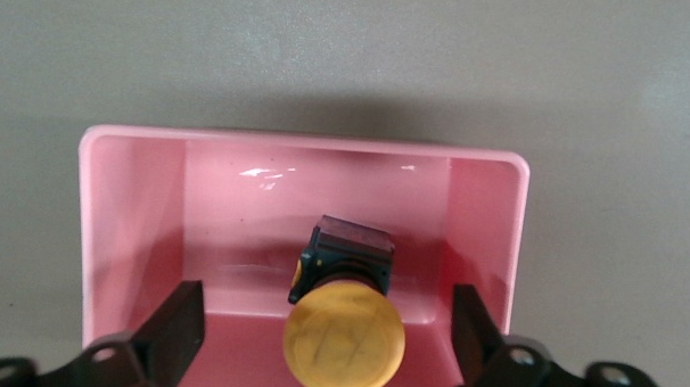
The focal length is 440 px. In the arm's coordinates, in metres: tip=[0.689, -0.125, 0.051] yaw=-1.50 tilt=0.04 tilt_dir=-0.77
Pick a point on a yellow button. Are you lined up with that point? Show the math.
Yellow button: at (342, 339)
Spot straight below the gripper: (332, 296)
Error right in the image ≈ 0.004 m
Error up in the image ≈ 0.000 m
Image right, in the arm's axes = (cos(yaw), sin(yaw)) = (cos(-1.50), sin(-1.50)) = (0.071, -0.997)
Image up, in the arm's axes = (-sin(yaw), cos(yaw)) = (0.997, 0.071)
Move = error right · image right + error up · image up = 0.004 · (0.071, -0.997) + 0.000 · (0.997, 0.071) = (0.000, -0.004) m
Target = tip + move = (0.689, -0.125) + (0.000, -0.004) = (0.689, -0.129) m
Length of the move = √(0.000² + (-0.004)²) = 0.004 m
Lined up (within 0.02 m)? 0.004 < 0.02, so yes
